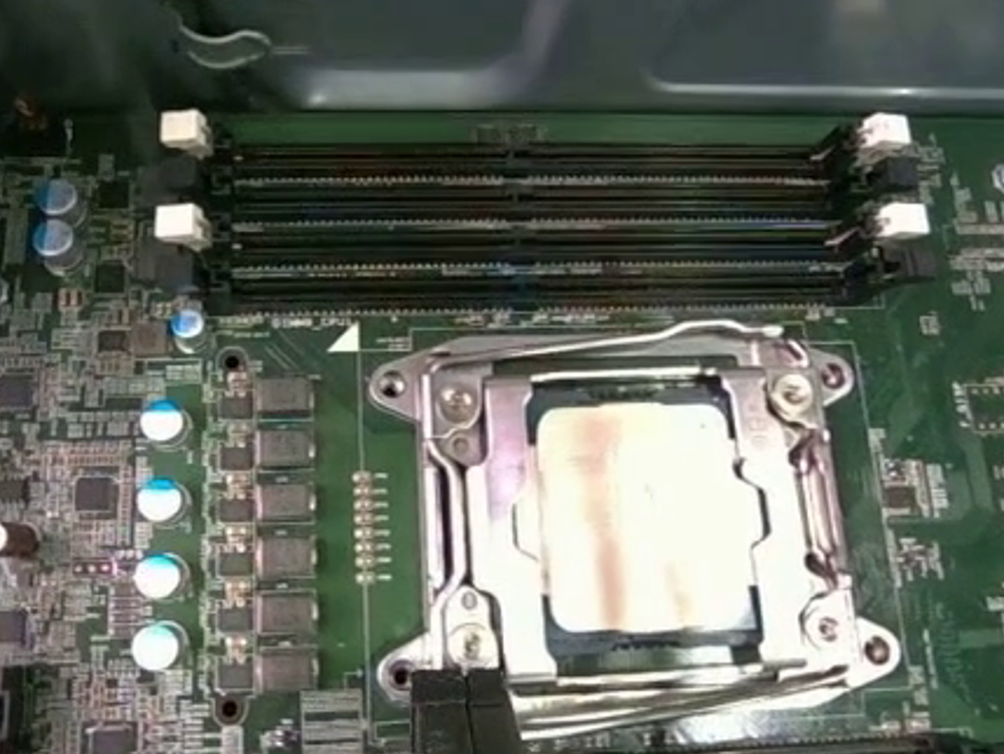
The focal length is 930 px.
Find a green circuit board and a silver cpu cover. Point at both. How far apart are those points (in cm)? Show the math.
Green circuit board: at (995, 439), depth ≈ 19.7 cm
Silver cpu cover: at (630, 488), depth ≈ 17.9 cm
Offset across the image ≈ 8.3 cm
Depth offset = 19.7 − 17.9 = 1.8 cm
Distance = √(offset across the image² + depth offset²) = √(8.3² + 1.8²) = 8.5 cm
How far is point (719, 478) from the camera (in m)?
0.182
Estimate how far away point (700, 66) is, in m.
0.198
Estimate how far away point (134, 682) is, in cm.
17.0
